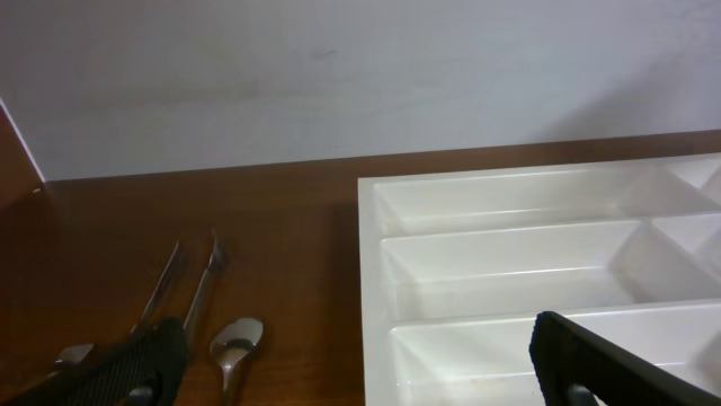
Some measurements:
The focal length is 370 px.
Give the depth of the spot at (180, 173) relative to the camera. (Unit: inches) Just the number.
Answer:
24.6
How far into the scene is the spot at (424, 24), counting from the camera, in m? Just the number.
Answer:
0.540
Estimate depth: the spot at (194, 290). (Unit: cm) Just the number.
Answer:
36.7
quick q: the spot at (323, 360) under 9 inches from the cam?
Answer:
No
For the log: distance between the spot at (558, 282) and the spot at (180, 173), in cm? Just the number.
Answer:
58.4
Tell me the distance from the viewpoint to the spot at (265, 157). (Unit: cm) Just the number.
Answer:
62.8
